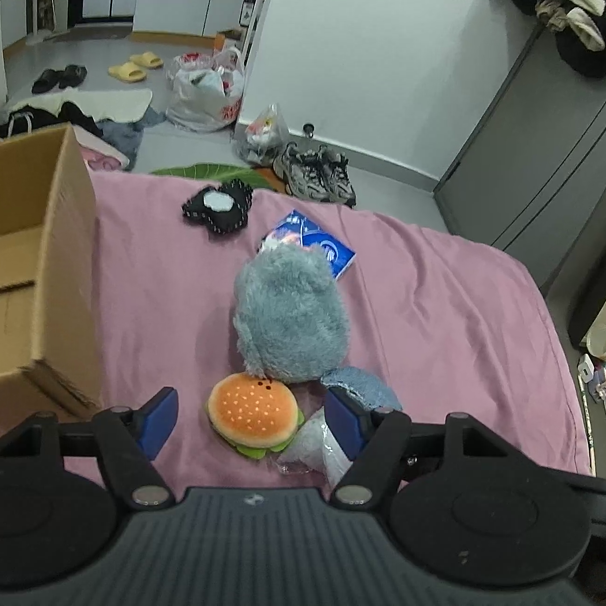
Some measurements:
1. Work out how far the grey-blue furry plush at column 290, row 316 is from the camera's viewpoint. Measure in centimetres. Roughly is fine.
19
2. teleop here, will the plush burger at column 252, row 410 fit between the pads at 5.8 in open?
Yep.
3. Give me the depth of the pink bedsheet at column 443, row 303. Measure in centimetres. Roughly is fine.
32
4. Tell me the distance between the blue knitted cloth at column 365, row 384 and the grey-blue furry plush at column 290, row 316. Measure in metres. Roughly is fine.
0.07
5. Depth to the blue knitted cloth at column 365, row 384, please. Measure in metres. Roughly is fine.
0.21
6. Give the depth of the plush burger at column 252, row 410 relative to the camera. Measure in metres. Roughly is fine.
0.20
